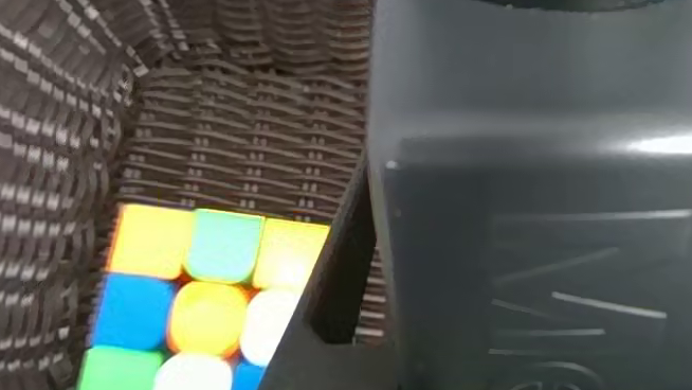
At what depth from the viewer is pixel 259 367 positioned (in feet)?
0.591

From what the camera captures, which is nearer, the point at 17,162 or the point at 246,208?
the point at 17,162

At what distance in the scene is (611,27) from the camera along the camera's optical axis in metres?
0.052

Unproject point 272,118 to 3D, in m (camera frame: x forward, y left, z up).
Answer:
(0.260, 0.026, 0.029)

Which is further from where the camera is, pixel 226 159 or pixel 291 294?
pixel 226 159

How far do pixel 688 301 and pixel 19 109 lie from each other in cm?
21.4

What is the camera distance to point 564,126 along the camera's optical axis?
0.047m

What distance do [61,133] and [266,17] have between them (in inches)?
3.00

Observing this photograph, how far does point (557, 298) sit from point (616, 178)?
14mm

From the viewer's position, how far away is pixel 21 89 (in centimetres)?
22.4

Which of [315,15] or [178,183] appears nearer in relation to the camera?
[315,15]

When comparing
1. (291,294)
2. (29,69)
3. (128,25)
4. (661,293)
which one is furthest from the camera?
(128,25)

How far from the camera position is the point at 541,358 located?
63 mm

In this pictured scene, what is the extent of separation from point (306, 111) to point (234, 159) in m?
0.031

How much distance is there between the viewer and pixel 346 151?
256 mm

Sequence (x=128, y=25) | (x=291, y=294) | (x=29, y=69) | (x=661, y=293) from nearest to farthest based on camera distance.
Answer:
(x=661, y=293), (x=291, y=294), (x=29, y=69), (x=128, y=25)

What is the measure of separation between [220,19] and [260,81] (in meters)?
0.029

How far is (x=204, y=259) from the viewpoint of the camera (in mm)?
185

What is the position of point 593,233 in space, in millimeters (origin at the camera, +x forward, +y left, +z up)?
(52, -19, -3)

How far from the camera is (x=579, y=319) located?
0.059 meters

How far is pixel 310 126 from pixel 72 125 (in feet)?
0.259

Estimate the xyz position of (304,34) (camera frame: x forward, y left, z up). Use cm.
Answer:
(24.4, 1.4, 5.7)

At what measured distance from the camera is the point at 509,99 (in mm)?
48
